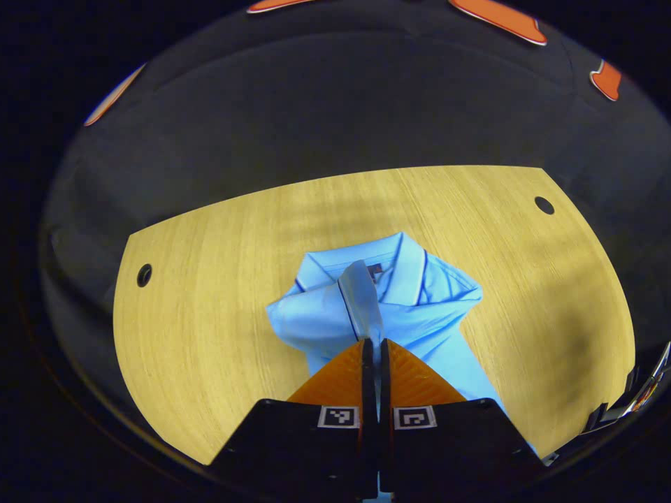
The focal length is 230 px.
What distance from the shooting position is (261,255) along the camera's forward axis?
13.89 inches

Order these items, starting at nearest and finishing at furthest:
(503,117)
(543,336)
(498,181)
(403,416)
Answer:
(403,416) < (543,336) < (503,117) < (498,181)

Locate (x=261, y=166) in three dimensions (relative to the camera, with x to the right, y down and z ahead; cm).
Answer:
(-14.6, -18.0, 38.2)

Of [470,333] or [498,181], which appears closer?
[470,333]

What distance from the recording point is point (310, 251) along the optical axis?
34.3 centimetres

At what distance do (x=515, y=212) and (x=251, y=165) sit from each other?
518 millimetres

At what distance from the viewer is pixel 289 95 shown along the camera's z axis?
10.35 inches

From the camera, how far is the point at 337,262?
0.32 metres

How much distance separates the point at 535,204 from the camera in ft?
1.08

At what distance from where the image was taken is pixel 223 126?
0.28 meters

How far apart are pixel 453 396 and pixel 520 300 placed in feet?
0.90

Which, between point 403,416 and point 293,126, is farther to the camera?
point 293,126

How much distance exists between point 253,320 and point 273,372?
88mm

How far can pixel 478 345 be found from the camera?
220 mm

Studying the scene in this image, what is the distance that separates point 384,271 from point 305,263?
0.378ft

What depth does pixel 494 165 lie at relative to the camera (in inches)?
16.10

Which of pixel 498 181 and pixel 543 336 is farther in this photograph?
pixel 498 181

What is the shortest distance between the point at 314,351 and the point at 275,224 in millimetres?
251

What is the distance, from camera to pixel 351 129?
0.34 meters

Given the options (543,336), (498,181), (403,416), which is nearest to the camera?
(403,416)

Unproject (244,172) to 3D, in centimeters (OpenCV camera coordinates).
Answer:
(-18.2, -17.0, 38.6)

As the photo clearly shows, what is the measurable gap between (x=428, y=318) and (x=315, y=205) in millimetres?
284

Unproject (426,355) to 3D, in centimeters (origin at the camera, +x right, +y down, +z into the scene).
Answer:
(10.5, 14.5, 22.9)
